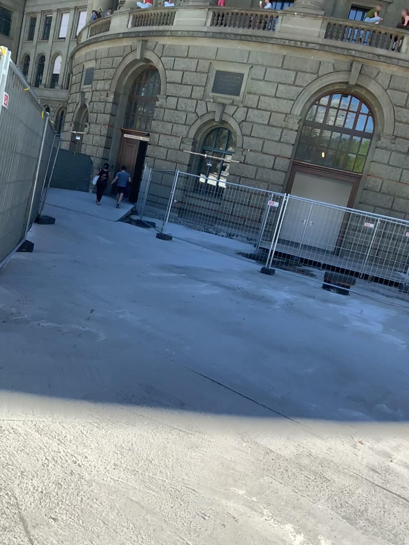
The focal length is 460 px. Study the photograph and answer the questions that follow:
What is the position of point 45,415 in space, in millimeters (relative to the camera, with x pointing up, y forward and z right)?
(-784, 2482, -873)

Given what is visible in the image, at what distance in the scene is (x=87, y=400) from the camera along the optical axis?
9.04ft

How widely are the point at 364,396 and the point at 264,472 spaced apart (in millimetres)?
1900

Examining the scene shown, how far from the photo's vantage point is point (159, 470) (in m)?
2.26

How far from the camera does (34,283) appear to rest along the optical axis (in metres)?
4.89

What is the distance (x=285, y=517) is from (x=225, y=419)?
0.87m

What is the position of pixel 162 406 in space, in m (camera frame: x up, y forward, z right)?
(-0.87, 2.93, -0.28)

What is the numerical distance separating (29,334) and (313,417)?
2.24 m

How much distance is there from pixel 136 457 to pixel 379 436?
1.87 m

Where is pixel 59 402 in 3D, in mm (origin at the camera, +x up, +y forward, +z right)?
(-764, 2652, -847)

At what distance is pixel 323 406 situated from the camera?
3578 mm

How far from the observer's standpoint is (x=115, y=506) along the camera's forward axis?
194cm

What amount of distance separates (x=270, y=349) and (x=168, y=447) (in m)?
2.46

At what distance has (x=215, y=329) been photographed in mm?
4977

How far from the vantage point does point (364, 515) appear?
232cm

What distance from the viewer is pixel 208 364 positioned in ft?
12.8

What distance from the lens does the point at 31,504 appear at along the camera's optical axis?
6.01ft
